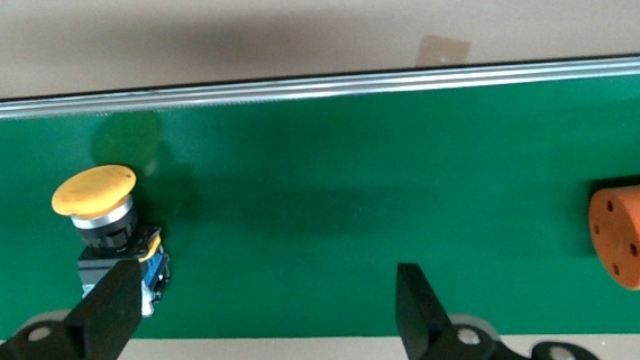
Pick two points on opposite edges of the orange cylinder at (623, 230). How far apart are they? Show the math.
Actual span ≈ 4.4 cm
Opposite edges: (623, 187), (623, 285)
Span in the image = 285 - 187 = 98 px
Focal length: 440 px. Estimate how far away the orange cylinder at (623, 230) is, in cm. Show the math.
Distance = focal length · actual span / span in the image = 440 · 4.4 / 98 = 19.8 cm
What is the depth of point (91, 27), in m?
0.28
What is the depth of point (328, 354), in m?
0.35
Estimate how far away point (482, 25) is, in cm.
25.7
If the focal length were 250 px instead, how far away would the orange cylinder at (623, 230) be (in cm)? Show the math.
Distance = focal length · actual span / span in the image = 250 · 4.4 / 98 = 11.2 cm
